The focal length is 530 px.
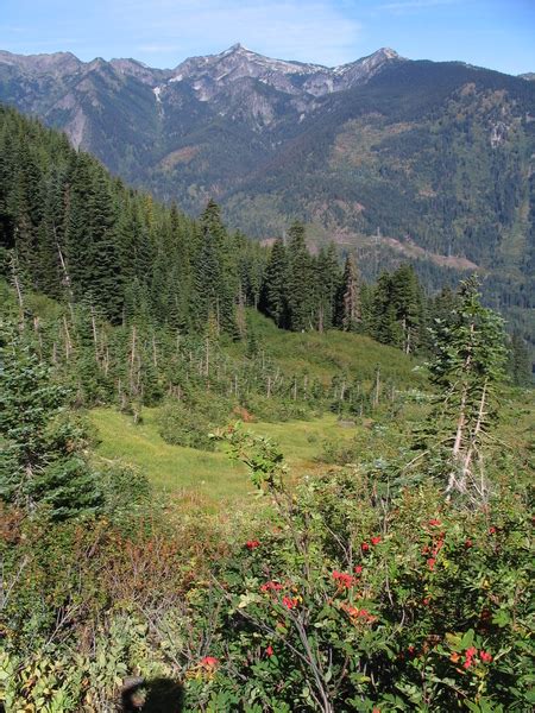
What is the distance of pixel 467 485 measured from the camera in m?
15.0

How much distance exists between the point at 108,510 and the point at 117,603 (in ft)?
22.0

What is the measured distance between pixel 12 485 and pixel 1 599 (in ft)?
23.7

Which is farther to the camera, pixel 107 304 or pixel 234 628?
pixel 107 304

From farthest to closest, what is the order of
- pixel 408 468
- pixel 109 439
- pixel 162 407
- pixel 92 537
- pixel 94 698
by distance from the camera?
1. pixel 162 407
2. pixel 109 439
3. pixel 408 468
4. pixel 92 537
5. pixel 94 698

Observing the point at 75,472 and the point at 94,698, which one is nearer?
the point at 94,698

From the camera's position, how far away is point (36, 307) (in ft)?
183

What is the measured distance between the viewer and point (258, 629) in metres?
6.13

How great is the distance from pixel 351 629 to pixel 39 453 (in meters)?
13.3

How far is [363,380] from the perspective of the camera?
230 ft

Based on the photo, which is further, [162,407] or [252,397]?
[252,397]

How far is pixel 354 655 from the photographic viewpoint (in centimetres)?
455

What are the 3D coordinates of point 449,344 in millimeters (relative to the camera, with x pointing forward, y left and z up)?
(15117, -5207, 356)

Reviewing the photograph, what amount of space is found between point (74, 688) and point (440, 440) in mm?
11845

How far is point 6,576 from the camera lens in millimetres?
10477

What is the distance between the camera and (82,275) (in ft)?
205

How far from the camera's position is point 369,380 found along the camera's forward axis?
70250 millimetres

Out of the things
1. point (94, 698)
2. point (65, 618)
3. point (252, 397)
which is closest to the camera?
point (94, 698)

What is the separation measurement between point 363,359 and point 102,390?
43.0 m

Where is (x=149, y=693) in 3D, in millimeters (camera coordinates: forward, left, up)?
(7832, 1749, -4982)

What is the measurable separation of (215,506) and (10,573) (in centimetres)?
1481

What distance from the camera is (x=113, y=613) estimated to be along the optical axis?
34.0 ft

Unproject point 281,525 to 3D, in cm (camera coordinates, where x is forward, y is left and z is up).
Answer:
(720, -19, -230)
